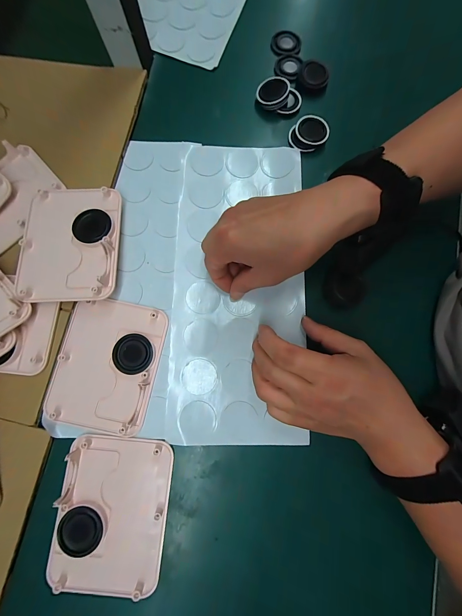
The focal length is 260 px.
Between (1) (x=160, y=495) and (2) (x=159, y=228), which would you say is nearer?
(1) (x=160, y=495)

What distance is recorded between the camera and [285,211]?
20.5 cm

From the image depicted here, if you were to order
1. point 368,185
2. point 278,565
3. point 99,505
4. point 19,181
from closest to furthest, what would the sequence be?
point 368,185 → point 99,505 → point 19,181 → point 278,565

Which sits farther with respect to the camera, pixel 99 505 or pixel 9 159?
pixel 9 159

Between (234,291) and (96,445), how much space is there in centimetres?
19.9

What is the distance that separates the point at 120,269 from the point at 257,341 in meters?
0.167

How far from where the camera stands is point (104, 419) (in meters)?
0.255

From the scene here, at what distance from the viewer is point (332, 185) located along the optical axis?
0.702ft

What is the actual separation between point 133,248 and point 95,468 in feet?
0.723

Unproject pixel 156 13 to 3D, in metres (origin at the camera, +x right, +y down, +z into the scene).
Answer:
(-0.099, -0.389, 0.347)

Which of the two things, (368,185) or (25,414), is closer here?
(368,185)

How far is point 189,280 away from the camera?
0.285 m

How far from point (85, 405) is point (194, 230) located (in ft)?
0.697

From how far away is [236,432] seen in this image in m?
0.256

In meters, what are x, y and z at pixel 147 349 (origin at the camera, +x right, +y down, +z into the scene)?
(-0.083, 0.042, 0.262)

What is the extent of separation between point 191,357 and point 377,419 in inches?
6.79

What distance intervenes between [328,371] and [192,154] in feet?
0.919

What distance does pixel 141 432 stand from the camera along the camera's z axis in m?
0.254

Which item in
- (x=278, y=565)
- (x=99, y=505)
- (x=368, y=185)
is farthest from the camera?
(x=278, y=565)

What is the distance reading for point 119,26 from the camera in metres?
0.280

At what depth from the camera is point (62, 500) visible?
0.752 ft

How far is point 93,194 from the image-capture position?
284 millimetres

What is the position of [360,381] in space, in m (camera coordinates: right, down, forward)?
(0.102, 0.058, 0.206)
